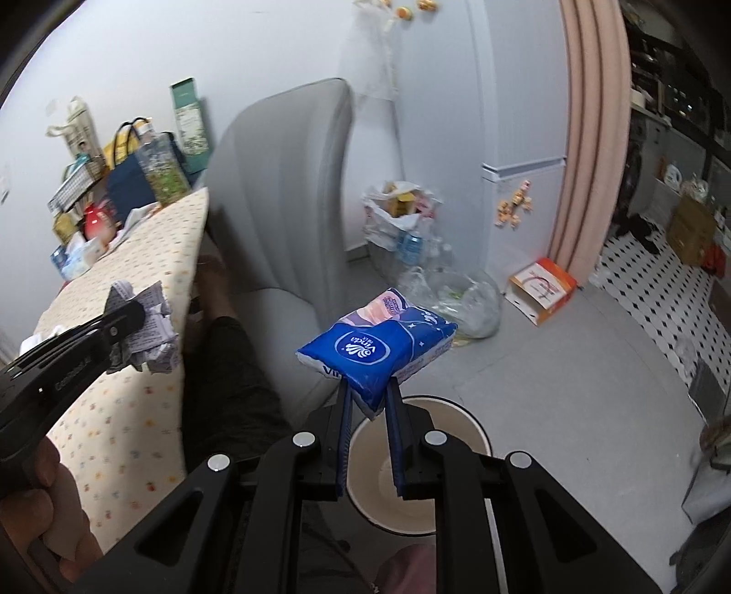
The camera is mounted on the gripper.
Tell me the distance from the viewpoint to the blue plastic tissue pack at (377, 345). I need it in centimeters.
The depth is 12.6 centimeters.
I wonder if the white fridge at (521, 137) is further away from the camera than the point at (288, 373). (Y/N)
Y.
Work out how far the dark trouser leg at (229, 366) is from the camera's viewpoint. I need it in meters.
0.429 meters.
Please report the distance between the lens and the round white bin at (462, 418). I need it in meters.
Around 0.434 meters.
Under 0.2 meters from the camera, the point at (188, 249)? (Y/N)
N.
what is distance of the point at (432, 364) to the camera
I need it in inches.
It's about 37.7 inches away.
